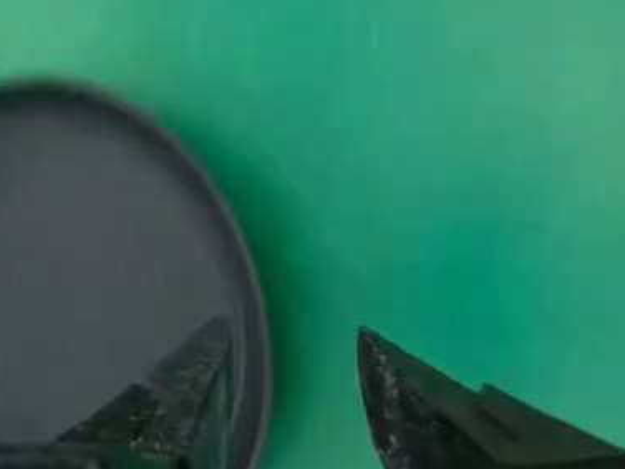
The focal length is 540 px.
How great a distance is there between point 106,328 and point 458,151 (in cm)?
14.4

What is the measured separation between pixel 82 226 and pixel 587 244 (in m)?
0.174

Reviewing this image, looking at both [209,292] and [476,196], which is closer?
[476,196]

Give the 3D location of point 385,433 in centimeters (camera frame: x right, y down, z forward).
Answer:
(1.2, 3.3, 9.0)

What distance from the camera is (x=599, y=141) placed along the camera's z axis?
159 millimetres

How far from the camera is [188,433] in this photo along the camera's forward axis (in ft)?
0.195

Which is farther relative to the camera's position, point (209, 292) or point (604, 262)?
point (209, 292)

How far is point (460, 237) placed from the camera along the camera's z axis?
16.8 cm

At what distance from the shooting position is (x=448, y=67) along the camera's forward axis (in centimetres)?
17.2

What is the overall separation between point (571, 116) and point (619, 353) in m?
0.066

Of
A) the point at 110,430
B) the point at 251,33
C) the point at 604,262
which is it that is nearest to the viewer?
the point at 110,430

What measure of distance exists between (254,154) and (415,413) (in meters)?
0.127

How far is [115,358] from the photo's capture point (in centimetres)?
20.2

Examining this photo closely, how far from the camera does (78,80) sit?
0.206 meters

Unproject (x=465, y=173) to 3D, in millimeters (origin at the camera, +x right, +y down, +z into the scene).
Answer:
(45, -18, 168)

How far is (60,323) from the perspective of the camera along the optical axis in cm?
20.9

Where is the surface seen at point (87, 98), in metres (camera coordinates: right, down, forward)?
(-0.085, -0.051, 0.191)

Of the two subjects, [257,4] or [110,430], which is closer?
[110,430]

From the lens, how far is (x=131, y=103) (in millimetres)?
184

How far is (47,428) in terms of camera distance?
0.212 metres

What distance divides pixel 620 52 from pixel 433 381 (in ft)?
0.412

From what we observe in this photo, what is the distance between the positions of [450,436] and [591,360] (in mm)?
109

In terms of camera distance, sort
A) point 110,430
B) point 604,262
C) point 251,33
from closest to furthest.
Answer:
1. point 110,430
2. point 604,262
3. point 251,33
